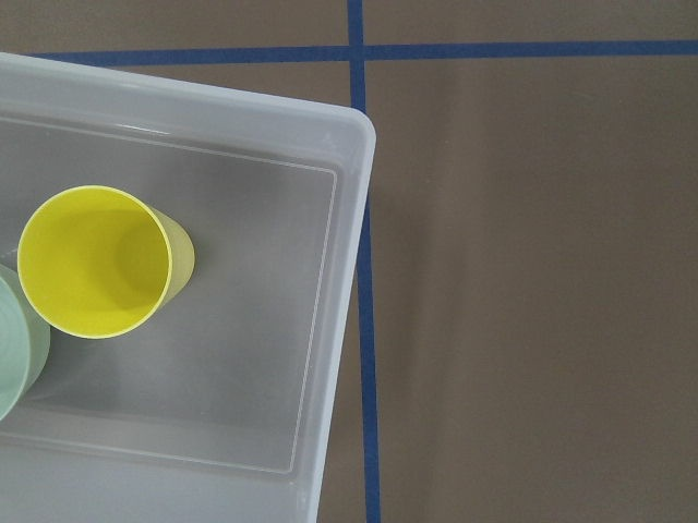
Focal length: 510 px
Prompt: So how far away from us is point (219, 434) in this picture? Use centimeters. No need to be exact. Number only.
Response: 34

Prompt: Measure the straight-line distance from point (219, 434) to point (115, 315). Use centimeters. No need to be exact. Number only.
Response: 11

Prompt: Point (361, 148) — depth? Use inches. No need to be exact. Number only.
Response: 10

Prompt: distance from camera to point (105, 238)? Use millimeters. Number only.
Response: 317

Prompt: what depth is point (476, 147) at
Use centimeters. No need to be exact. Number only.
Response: 34

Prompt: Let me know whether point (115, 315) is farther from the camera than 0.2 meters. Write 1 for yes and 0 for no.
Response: 1

